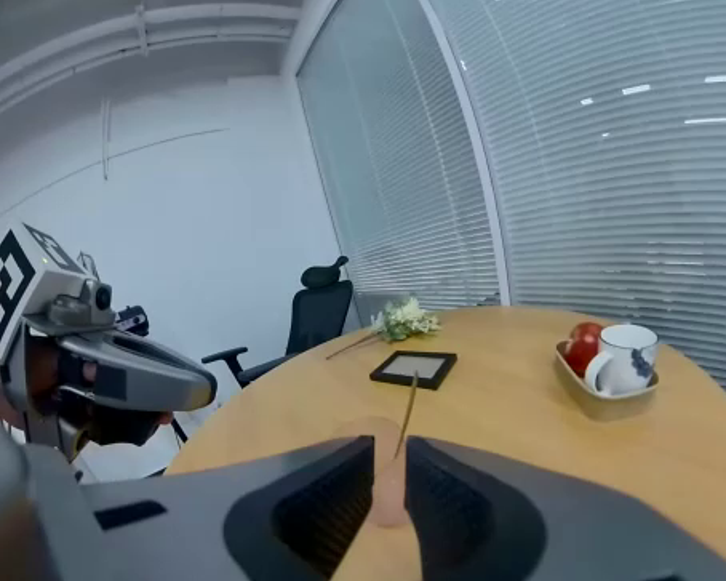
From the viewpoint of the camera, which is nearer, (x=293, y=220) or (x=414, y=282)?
(x=414, y=282)

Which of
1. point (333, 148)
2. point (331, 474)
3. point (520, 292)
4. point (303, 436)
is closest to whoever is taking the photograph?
point (331, 474)

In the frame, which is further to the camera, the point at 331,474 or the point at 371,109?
the point at 371,109

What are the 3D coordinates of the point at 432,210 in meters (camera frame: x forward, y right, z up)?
(0.874, 0.257, 0.306)

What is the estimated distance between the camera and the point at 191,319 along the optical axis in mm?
1357

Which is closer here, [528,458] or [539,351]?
[528,458]

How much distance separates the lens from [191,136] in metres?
1.335

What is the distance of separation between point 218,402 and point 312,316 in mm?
942

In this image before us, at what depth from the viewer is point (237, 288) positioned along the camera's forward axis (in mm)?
1457

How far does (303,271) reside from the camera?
159.2 cm

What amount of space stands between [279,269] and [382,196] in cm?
83.0

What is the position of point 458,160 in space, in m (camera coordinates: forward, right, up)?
(0.715, 0.301, 0.431)

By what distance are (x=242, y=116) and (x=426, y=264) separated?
1643 millimetres

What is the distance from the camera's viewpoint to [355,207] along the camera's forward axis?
51.23 inches

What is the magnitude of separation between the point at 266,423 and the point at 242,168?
1603 mm

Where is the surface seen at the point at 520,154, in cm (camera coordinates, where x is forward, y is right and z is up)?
(54.1, 41.5, 38.3)

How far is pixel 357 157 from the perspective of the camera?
1162 millimetres

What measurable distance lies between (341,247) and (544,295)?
1.231 m

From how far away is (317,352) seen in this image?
730 mm

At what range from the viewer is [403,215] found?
3.326ft

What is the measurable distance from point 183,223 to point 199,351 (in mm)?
801

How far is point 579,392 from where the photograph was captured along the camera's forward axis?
0.227 meters

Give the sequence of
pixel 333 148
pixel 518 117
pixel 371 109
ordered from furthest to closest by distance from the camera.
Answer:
pixel 333 148
pixel 371 109
pixel 518 117
